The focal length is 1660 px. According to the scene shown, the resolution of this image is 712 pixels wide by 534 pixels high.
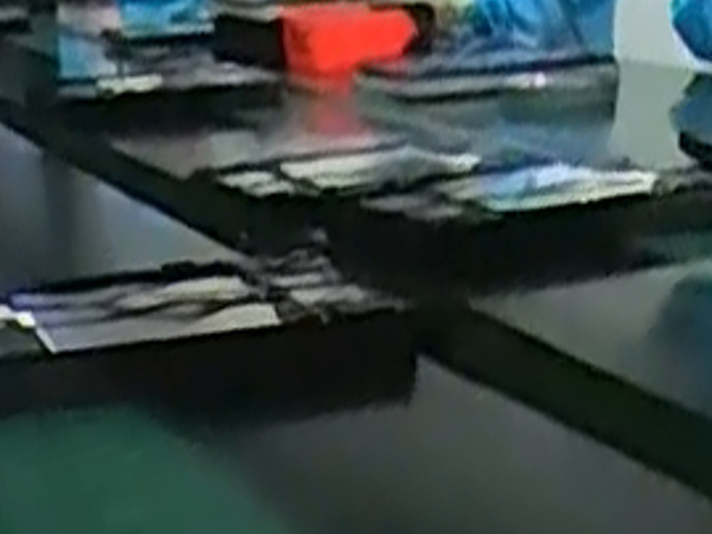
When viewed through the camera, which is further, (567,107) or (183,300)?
(567,107)

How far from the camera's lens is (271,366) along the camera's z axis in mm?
878

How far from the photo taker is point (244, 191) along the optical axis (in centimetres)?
130.8

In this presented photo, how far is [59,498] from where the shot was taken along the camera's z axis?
738 mm

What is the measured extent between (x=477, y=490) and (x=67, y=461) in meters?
0.195

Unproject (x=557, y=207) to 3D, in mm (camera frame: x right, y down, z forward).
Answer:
(134, -40, 1141)

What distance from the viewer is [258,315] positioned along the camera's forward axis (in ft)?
3.016

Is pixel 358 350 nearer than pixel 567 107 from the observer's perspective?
Yes

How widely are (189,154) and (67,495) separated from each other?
1019 millimetres

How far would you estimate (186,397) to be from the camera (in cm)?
85.9

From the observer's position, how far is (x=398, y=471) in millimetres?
846

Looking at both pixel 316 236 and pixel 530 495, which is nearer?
pixel 530 495

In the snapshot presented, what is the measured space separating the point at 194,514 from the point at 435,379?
18.7cm

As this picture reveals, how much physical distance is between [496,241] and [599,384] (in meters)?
0.288

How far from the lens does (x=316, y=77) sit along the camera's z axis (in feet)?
5.994

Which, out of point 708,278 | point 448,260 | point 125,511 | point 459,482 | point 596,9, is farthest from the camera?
point 596,9

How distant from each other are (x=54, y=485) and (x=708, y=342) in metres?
0.856

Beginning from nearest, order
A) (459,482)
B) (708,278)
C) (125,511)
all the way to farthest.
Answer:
(125,511), (459,482), (708,278)

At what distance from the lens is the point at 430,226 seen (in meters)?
1.117

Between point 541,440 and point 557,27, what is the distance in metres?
1.364

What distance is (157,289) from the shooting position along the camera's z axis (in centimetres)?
96.2

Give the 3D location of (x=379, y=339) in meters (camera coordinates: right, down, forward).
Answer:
(0.013, 0.039, 0.898)

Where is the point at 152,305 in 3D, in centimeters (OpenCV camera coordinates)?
(-11.5, 2.2, 93.5)
